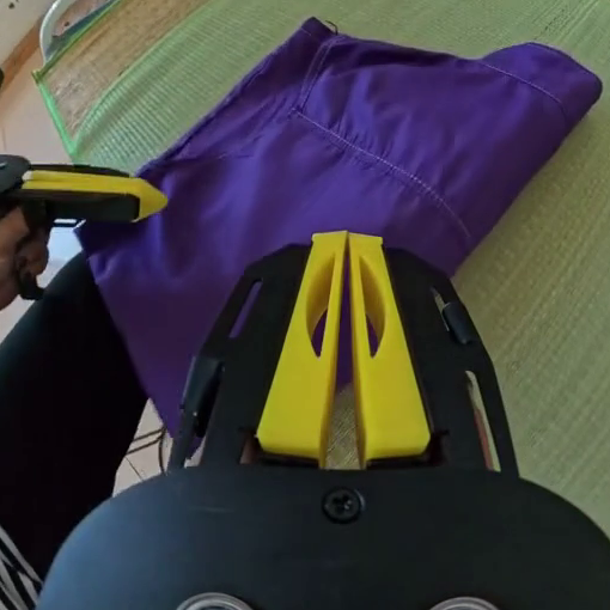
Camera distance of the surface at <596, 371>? 278 mm.
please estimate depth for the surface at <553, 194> 302 mm.
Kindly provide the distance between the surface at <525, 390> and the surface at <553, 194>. 224 mm.
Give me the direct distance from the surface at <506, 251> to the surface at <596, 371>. 172 mm.
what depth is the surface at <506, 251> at 316 mm.
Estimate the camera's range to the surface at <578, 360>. 285 mm.
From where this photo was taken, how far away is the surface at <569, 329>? 290 mm.
